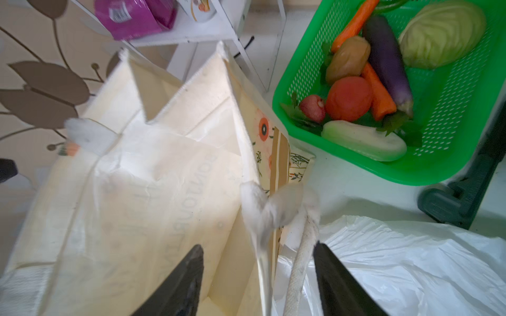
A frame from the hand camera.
Which side of the photo is the eggplant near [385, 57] on, left or right?
A: right B: left
Answer: A
If you had to point to where the pale green cabbage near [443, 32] is, would you point right or left of centre?
A: left B: right
Answer: B
